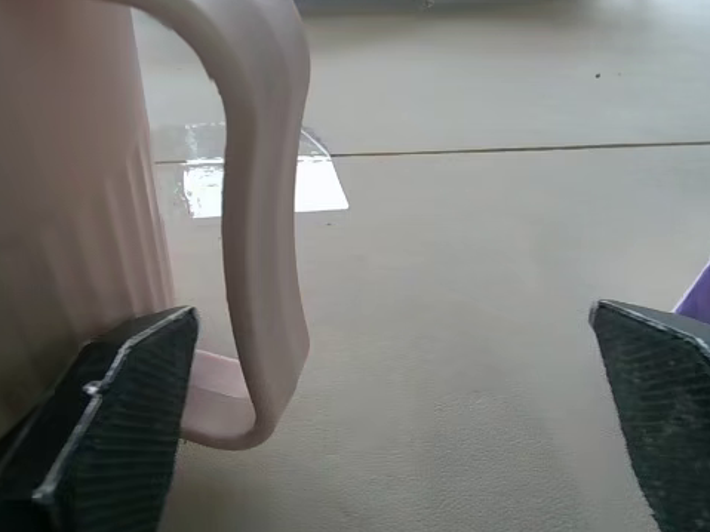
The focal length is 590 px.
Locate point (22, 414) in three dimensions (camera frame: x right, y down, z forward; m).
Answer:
(-0.048, 0.021, 0.081)

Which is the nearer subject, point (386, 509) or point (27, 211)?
point (27, 211)

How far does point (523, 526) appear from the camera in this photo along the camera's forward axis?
10.9 cm

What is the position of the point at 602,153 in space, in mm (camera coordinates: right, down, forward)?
(94, -43, 224)

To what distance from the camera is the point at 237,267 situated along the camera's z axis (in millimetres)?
78

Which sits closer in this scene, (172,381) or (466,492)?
(172,381)

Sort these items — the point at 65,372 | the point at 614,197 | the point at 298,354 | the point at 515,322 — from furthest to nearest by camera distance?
the point at 614,197 → the point at 515,322 → the point at 298,354 → the point at 65,372

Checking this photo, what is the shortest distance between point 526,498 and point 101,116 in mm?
100

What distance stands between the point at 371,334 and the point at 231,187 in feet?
0.257

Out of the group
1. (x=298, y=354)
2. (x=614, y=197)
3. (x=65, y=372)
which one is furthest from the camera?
(x=614, y=197)

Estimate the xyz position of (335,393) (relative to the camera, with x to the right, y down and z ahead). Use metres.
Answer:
(-0.004, 0.028, 0.129)

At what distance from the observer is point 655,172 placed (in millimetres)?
215

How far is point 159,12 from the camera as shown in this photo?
0.059 metres

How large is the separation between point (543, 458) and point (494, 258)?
0.213 feet

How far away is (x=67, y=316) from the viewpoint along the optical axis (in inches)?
3.08

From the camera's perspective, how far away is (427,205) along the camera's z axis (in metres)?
0.191

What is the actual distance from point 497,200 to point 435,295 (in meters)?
0.056

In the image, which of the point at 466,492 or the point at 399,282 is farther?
the point at 399,282

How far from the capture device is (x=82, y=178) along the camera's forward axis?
7.7 centimetres

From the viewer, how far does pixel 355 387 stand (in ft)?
0.428

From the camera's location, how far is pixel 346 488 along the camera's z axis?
11.2 centimetres

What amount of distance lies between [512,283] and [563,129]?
10.5 cm

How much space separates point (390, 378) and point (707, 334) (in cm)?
7.0
